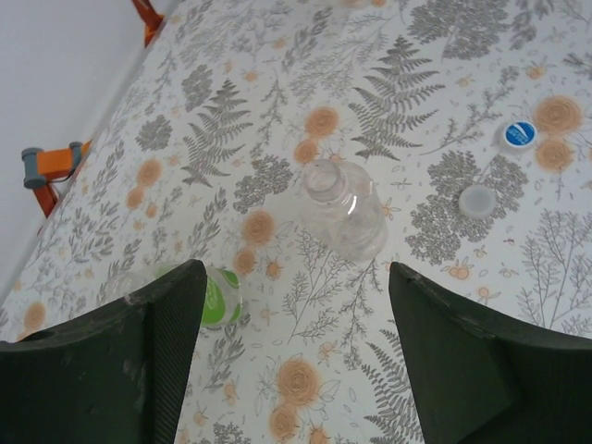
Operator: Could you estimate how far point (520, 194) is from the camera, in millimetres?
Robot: 342 millimetres
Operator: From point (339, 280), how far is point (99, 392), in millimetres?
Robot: 321 millimetres
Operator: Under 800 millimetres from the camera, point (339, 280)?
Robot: yes
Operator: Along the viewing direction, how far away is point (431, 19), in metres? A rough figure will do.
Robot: 0.42 metres
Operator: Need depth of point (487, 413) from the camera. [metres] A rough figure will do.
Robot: 0.07 metres
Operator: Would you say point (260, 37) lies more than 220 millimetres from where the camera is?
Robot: yes
